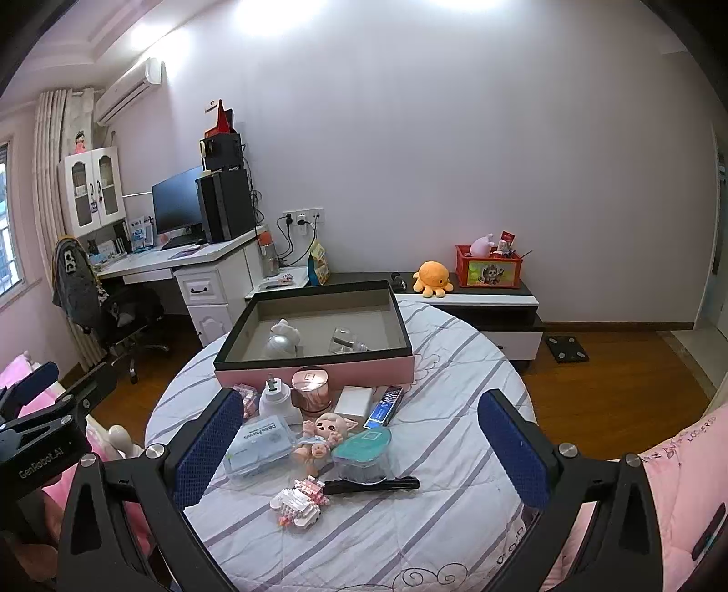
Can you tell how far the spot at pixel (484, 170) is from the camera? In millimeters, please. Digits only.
1245

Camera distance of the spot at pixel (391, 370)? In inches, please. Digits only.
14.6

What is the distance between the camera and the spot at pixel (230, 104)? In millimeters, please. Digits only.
1235

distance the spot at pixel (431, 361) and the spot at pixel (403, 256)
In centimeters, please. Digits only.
121.6

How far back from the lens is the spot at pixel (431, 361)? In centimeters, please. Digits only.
41.5

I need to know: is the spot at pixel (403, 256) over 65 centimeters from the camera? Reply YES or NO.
YES

